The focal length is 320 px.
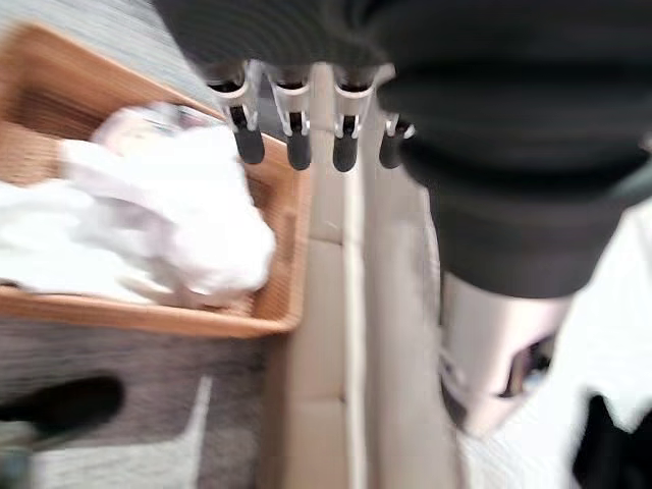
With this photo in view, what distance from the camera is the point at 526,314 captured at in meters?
0.073

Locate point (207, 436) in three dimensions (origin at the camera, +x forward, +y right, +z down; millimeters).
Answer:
(533, -210, 292)

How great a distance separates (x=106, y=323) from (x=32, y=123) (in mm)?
276

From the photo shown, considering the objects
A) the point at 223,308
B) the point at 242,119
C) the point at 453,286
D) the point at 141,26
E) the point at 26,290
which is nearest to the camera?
the point at 453,286

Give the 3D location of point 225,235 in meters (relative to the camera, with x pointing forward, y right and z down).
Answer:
(0.402, -0.136, -0.033)

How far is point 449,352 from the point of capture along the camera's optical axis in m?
0.092

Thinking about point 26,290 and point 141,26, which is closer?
point 26,290

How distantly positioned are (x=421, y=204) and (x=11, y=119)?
1.752 feet

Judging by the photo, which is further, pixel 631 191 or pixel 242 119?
pixel 242 119

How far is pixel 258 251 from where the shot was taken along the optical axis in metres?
0.461

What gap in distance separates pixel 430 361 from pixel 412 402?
2.09 inches

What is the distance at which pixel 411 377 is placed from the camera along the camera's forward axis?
0.384 m

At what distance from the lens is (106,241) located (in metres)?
0.351

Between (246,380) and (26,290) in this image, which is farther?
(246,380)

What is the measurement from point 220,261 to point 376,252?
223mm

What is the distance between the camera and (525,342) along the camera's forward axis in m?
0.077

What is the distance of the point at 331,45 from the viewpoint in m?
0.075

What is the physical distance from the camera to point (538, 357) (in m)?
0.080

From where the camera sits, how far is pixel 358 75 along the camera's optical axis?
0.119 m

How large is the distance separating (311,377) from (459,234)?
380 mm

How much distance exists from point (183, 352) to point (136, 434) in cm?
13.1

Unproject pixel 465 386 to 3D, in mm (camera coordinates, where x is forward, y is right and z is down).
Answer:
(91, 38, 36)

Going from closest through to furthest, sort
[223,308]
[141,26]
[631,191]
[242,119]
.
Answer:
[631,191]
[242,119]
[223,308]
[141,26]
